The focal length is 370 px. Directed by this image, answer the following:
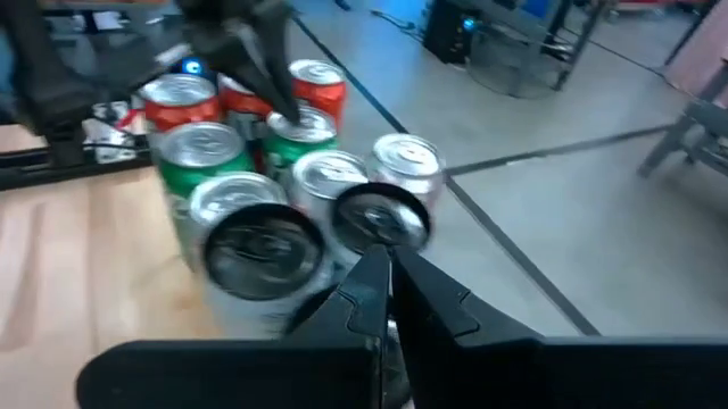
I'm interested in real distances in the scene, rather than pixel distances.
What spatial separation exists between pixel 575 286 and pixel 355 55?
99.07 inches

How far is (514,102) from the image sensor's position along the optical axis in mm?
2941

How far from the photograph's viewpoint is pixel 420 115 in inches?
101.22

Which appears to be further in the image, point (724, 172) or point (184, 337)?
point (724, 172)

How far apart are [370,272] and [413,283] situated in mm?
11

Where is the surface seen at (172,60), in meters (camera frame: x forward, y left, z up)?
(0.243, 0.126, 0.094)

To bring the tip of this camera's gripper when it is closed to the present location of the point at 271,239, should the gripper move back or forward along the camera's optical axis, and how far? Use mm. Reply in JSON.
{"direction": "forward", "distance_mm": 56}

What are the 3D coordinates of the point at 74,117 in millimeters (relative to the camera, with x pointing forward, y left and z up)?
(536, 423, 124)

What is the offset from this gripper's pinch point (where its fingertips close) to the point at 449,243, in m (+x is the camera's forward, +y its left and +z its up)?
(1.627, -0.405, -0.179)

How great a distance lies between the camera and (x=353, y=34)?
3.609 metres

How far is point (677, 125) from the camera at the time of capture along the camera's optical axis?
2.224 meters

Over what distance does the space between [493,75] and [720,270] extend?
2125 millimetres

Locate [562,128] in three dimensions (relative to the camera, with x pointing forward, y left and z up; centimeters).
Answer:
(272.1, -149.4, 54.2)

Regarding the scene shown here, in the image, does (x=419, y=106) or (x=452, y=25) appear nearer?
(x=419, y=106)

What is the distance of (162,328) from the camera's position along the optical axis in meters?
0.428

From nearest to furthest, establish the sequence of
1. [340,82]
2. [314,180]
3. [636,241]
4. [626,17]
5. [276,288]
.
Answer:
[276,288] → [314,180] → [340,82] → [636,241] → [626,17]

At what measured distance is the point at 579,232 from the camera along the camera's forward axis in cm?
192.2

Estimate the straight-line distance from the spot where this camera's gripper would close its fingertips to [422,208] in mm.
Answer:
89

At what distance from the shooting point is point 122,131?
2.093 ft

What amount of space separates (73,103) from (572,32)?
13.352ft

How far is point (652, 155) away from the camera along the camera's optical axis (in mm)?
2351

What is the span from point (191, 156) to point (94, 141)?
49.0 cm

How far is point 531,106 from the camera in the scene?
2.948 m

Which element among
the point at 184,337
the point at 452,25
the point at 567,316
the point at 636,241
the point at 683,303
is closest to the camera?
the point at 184,337

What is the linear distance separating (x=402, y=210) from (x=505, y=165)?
2.270 meters

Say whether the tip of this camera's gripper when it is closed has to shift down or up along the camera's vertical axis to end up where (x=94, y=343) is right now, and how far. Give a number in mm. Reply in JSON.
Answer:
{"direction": "down", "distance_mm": 140}

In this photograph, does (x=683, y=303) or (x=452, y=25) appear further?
(x=452, y=25)
